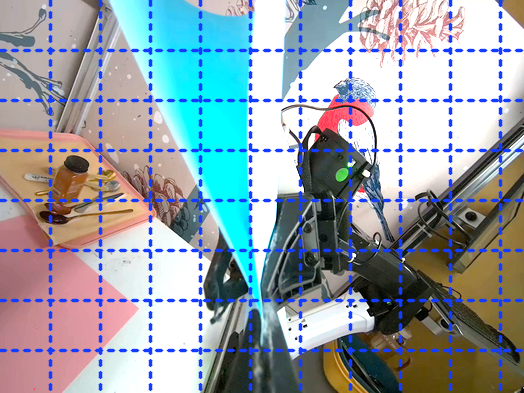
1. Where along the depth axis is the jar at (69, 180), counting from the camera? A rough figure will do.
489 millimetres
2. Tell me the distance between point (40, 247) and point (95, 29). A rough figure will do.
544 millimetres
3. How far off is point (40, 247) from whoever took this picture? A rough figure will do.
427 millimetres
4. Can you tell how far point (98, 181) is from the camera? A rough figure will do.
626 millimetres
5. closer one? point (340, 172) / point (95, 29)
point (340, 172)
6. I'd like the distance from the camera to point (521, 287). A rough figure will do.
684 millimetres
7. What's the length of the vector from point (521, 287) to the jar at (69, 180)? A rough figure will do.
1273 millimetres
